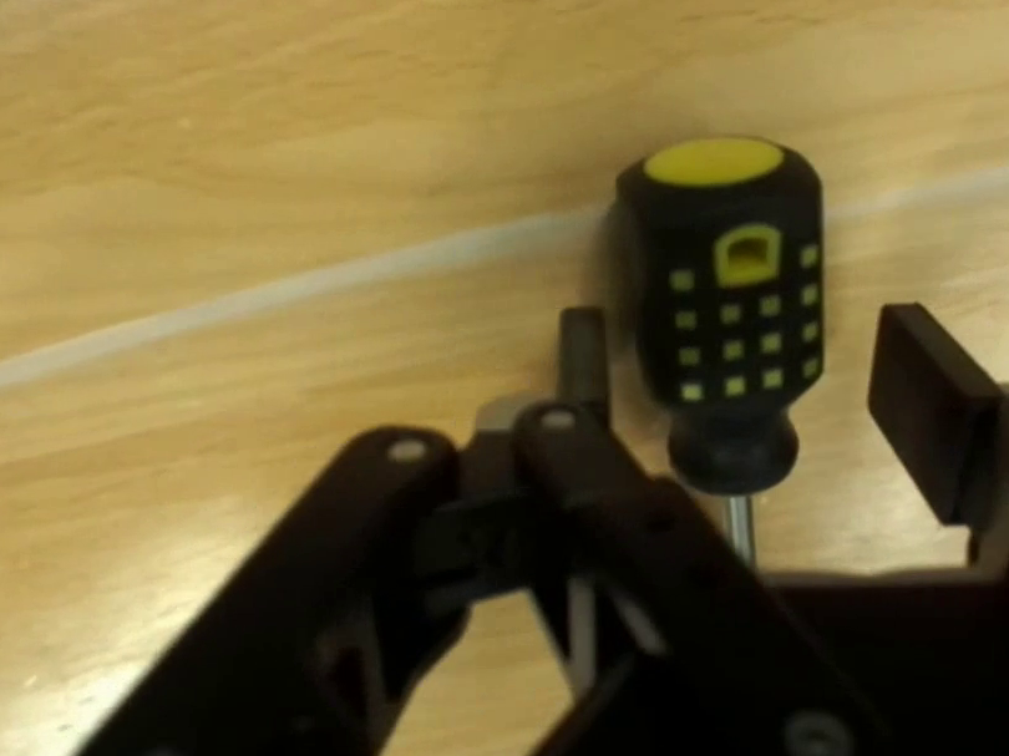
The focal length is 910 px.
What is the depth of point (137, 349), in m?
0.182
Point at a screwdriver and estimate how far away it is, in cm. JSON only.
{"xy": [718, 199], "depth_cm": 15.6}
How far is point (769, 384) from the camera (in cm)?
16.9
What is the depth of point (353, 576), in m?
0.092
